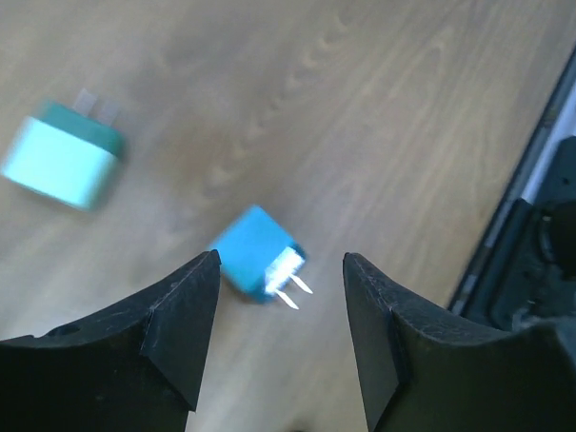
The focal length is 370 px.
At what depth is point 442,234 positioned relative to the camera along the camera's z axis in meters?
0.282

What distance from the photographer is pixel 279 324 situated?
232mm

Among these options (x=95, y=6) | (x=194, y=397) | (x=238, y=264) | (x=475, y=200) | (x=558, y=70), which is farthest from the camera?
(x=558, y=70)

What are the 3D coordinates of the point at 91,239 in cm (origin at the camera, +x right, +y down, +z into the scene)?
(-10.9, 1.3, 20.8)

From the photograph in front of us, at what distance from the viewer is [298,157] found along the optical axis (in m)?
0.255

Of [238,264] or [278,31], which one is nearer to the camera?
[238,264]

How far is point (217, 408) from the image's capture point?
21.3cm

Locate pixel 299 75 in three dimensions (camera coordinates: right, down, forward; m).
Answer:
(0.008, -0.100, 0.265)

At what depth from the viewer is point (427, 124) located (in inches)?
11.59

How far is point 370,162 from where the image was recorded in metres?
0.272

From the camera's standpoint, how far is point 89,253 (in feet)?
0.677

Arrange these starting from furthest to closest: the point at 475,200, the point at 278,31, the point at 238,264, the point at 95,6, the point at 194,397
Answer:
1. the point at 475,200
2. the point at 278,31
3. the point at 95,6
4. the point at 238,264
5. the point at 194,397

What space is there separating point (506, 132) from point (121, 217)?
0.316 m

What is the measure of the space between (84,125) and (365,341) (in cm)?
17.2

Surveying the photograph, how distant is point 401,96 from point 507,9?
0.552 ft

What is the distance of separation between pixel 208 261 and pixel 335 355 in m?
0.143

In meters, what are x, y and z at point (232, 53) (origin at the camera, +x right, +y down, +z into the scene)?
(-0.037, -0.110, 0.252)

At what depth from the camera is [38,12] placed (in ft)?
0.716

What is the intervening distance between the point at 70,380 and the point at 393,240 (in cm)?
24.0

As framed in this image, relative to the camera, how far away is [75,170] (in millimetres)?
187

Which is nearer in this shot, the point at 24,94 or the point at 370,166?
the point at 24,94

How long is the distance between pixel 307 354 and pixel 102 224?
146 mm

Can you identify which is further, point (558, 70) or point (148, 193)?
point (558, 70)
